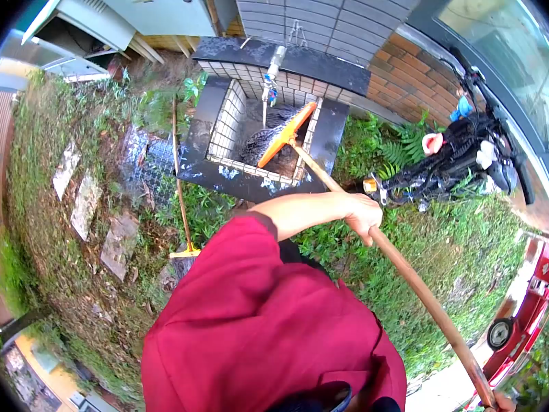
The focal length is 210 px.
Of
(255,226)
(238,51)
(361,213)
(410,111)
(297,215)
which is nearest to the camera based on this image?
(255,226)

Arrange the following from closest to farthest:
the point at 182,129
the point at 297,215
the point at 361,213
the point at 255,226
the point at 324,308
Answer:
the point at 324,308
the point at 255,226
the point at 297,215
the point at 361,213
the point at 182,129

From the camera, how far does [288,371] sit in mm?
133

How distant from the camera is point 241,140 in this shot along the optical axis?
109.2cm

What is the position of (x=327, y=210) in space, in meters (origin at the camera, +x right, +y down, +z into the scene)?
(0.099, 0.008, 0.386)

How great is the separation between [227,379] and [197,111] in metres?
0.929

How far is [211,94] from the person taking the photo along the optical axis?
30.71 inches

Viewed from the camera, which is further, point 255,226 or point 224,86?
point 224,86

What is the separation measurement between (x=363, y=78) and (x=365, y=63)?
0.227 ft

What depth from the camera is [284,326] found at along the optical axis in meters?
0.168

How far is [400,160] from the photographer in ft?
3.459

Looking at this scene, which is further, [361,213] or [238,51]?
[238,51]

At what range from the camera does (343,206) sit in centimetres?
39.7

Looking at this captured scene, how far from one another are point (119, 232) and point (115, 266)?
0.343 m

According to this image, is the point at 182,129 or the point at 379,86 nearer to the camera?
the point at 379,86

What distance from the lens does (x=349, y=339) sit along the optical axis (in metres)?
0.191

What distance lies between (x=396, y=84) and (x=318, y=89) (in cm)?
38.3

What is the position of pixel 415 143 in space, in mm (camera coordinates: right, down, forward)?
(800, -363, 973)

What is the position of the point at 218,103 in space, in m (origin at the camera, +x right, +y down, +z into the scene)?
(-0.236, -0.427, 0.788)

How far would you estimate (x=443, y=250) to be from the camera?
122.8 centimetres

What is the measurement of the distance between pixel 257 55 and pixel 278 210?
583 millimetres

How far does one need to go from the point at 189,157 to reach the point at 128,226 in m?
0.964

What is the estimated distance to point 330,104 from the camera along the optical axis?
763mm
